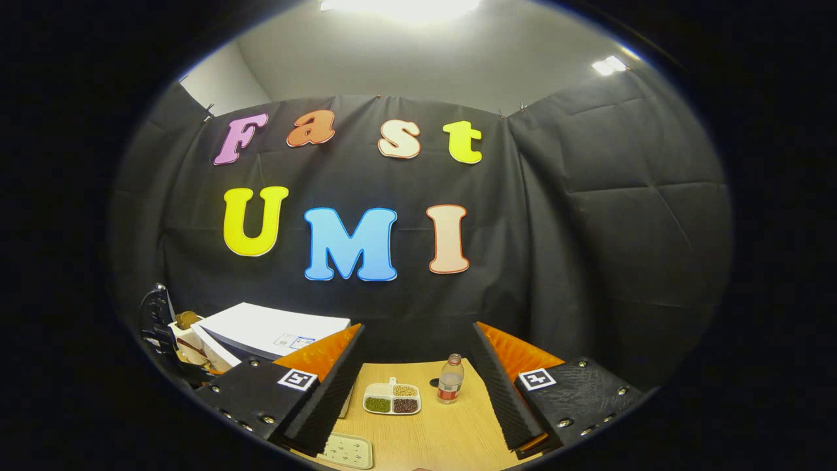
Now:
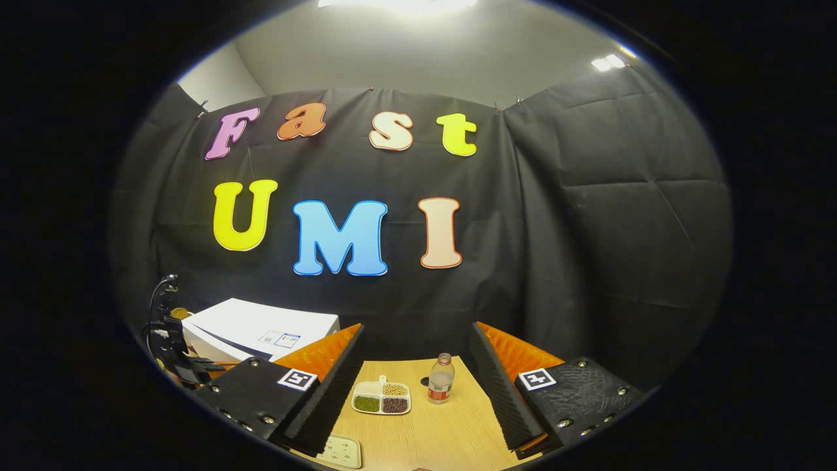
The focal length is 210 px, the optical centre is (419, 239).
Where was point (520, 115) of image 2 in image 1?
[524, 122]
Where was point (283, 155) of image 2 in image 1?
[293, 162]
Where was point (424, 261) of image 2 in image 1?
[432, 267]
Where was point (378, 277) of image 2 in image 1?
[389, 282]
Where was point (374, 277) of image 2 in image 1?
[384, 282]
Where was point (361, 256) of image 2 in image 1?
[372, 262]
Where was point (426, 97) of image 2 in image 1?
[432, 104]
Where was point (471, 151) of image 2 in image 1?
[477, 158]
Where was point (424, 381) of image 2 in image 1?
[433, 381]
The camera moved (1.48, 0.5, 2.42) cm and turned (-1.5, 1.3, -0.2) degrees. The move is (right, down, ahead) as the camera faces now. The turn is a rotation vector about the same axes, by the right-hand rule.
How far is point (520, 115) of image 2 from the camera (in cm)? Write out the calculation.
Same point in image 1: (524, 122)
Lens distortion: too large to triangulate
Depth by eye ~ 71.4 cm
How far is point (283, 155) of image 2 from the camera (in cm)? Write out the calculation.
Same point in image 1: (293, 162)
Lens distortion: too large to triangulate
Depth by eye ~ 65.7 cm
